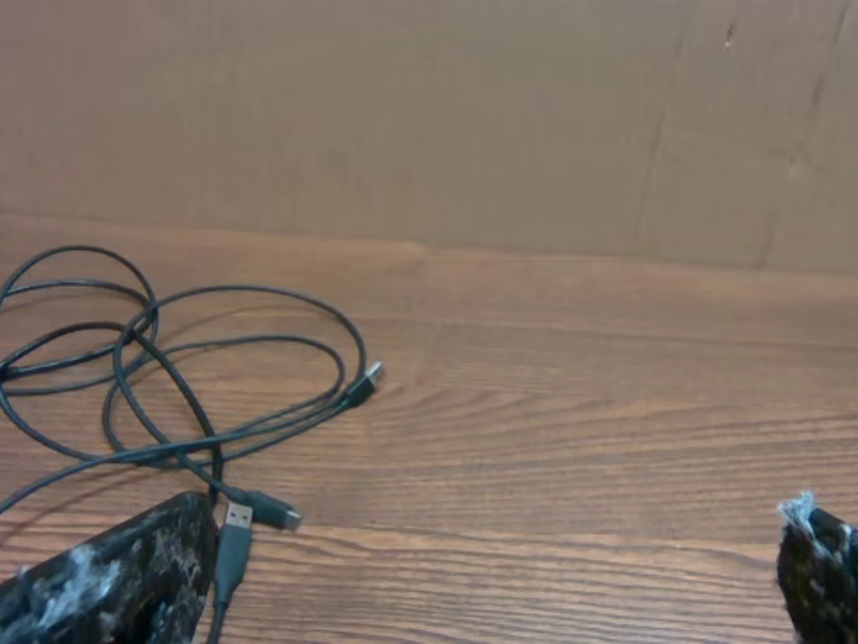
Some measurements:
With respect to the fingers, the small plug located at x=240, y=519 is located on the left.
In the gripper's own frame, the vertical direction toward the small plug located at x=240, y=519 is down.
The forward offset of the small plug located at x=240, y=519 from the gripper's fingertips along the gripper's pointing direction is 5.4 inches.
